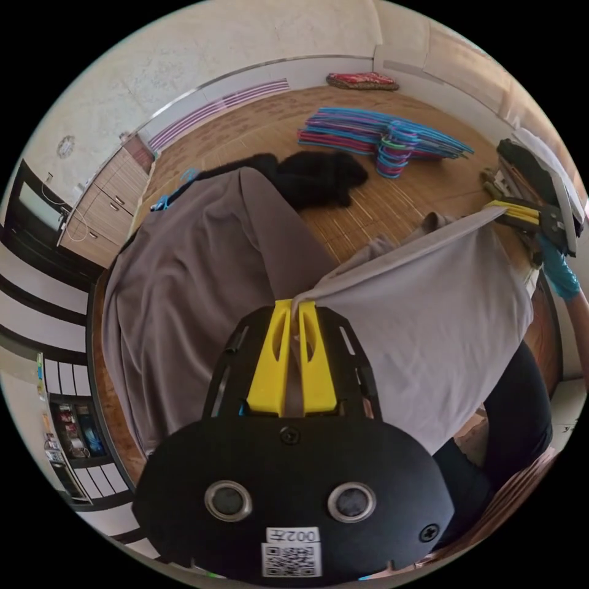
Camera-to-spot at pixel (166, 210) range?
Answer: 16.8 in
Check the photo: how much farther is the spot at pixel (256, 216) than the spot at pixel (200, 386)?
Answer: 1.7 in
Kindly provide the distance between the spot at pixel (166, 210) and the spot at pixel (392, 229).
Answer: 25.7 in
